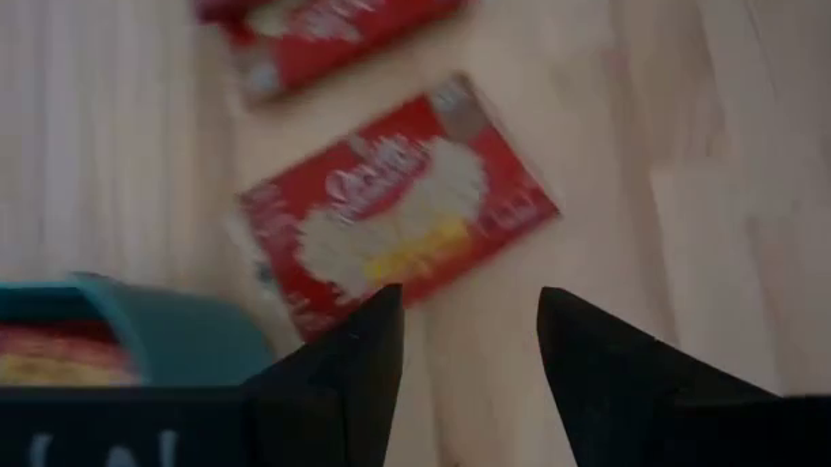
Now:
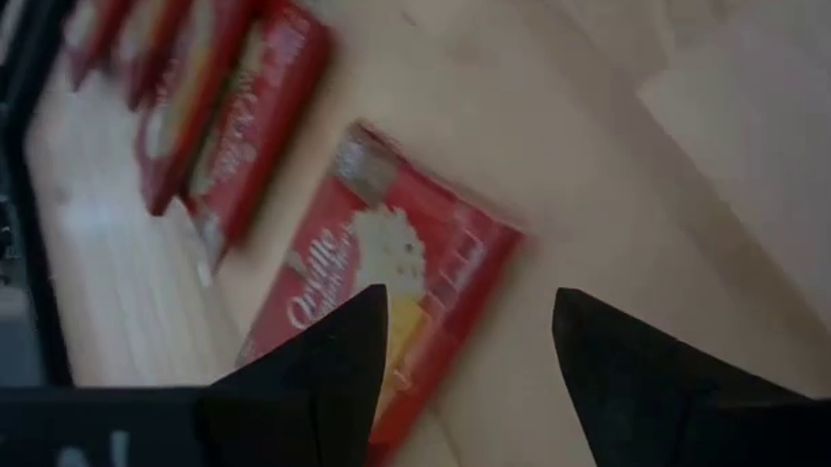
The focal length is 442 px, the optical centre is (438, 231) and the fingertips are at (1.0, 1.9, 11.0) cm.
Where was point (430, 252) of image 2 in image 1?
[490, 196]
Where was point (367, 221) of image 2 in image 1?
[446, 148]
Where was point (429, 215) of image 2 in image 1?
[500, 171]
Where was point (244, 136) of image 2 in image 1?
[350, 18]
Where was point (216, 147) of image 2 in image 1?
[307, 5]
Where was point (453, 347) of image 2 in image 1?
[472, 264]
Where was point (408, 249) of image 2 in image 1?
[473, 185]
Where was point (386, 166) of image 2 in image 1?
[479, 120]
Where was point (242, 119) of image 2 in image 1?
[356, 2]
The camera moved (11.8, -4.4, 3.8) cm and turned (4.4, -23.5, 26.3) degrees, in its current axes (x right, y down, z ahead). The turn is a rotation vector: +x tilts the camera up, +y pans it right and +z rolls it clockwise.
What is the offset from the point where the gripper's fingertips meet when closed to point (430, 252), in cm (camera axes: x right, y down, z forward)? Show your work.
Match in image 1: (490, 196)
Lens distortion: small
Corrected for the turn = (490, 196) rotated by (-4.4, 23.5, -26.3) degrees = (670, 160)
Parallax in x = 670 - 430 = 240 px
Pixels from centre = 670 - 438 = 232 px
Depth = (focal length * move right - pixels from centre * move ahead) / parallax = (442 * 11.8 - 232 * 3.8) / 240 = (5215.6 - 881.6) / 240 = 4334 / 240 = 18.1 cm
Right of the camera = (x - centre x) * depth / focal length = (430 - 438) * 18.1 / 442 = -0.3 cm
Down from the camera = (y - centre y) * depth / focal length = (252 - 231) * 18.1 / 442 = 0.9 cm
Offset = (right, down, depth) - fingertips = (-0.3, 0.9, 18.1) - (1.0, 1.9, 11.0) = (-1.3, -1.0, 7.1) cm
Is that point where the fingertips would close? no
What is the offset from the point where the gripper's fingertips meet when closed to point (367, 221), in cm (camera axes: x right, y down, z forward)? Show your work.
Match in image 1: (446, 148)
Lens distortion: small
Corrected for the turn = (446, 148) rotated by (-4.4, 23.5, -26.3) degrees = (597, 139)
Parallax in x = 597 - 367 = 230 px
Pixels from centre = 597 - 438 = 159 px
Depth = (focal length * move right - pixels from centre * move ahead) / parallax = (442 * 11.8 - 159 * 3.8) / 230 = (5215.6 - 604.2) / 230 = 4611.4 / 230 = 20.0 cm
Right of the camera = (x - centre x) * depth / focal length = (367 - 438) * 20.0 / 442 = -3.2 cm
Down from the camera = (y - centre y) * depth / focal length = (221 - 231) * 20.0 / 442 = -0.5 cm
Offset = (right, down, depth) - fingertips = (-3.2, -0.5, 20.0) - (1.0, 1.9, 11.0) = (-4.2, -2.4, 9.0) cm
Is that point where the fingertips would close? no
